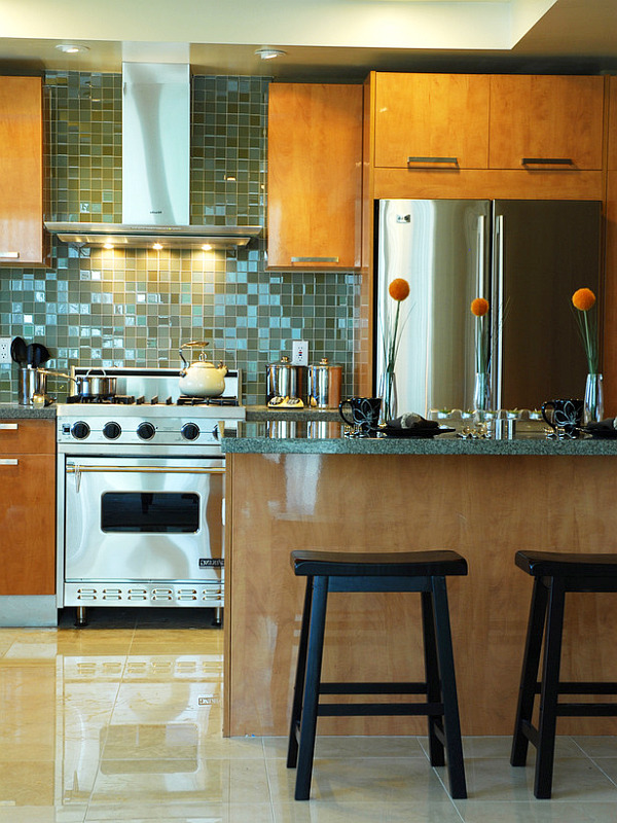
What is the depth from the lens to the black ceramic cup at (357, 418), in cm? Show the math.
Opposite edges: (339, 413), (380, 413)
Actual size parallel to the image plane ≈ 12.0 cm
Apparent size = 380 − 339 = 41 px
Focal length ≈ 950 px
Depth = focal length × actual size ÷ apparent size = 950 × 12.0 ÷ 41 = 278.0 cm
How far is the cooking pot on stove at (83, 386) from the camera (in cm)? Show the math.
Opposite edges: (41, 373), (115, 377)
Actual size parallel to the image plane ≈ 36.1 cm
Apparent size = √((115 − 41)² + (377 − 373)²) = 74 px
Depth = focal length × actual size ÷ apparent size = 950 × 36.1 ÷ 74 = 463.4 cm
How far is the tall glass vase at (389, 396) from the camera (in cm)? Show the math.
Opposite edges: (386, 370), (386, 422)
Actual size parallel to the image plane ≈ 16.1 cm
Apparent size = 422 − 370 = 52 px
Depth = focal length × actual size ÷ apparent size = 950 × 16.1 ÷ 52 = 294.1 cm
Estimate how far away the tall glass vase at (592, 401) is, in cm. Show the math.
Opposite edges: (593, 373), (593, 422)
Actual size parallel to the image plane ≈ 14.5 cm
Apparent size = 422 − 373 = 49 px
Depth = focal length × actual size ÷ apparent size = 950 × 14.5 ÷ 49 = 281.1 cm
